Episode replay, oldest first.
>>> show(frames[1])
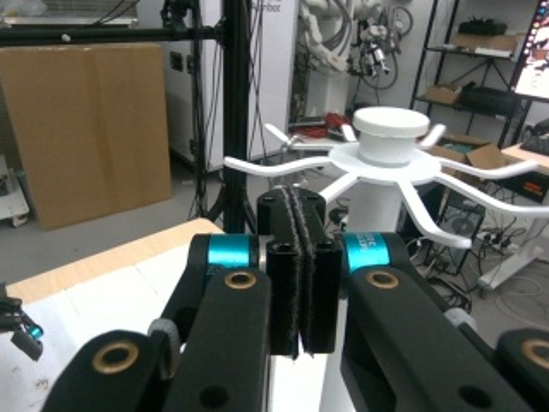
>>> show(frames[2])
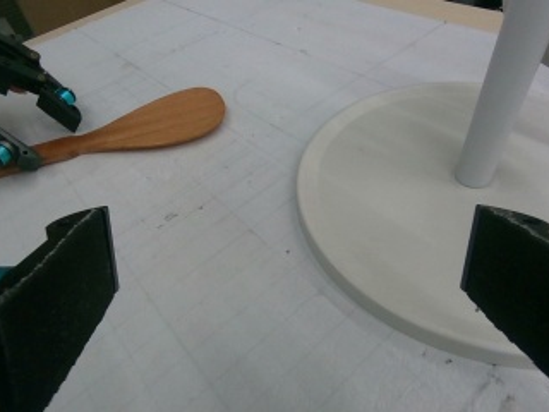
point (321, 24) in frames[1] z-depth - 3.0m
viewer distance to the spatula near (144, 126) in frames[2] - 0.3m
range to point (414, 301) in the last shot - 0.2m
